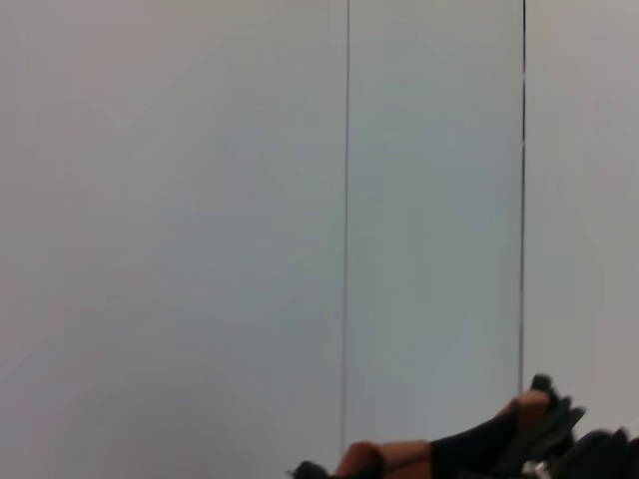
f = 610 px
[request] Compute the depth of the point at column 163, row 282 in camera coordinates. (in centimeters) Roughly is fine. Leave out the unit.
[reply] 45
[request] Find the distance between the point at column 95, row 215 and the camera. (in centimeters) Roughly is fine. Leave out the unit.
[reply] 42
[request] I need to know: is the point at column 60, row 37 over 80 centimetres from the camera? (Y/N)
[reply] N
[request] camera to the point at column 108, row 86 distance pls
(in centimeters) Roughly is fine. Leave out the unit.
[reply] 42
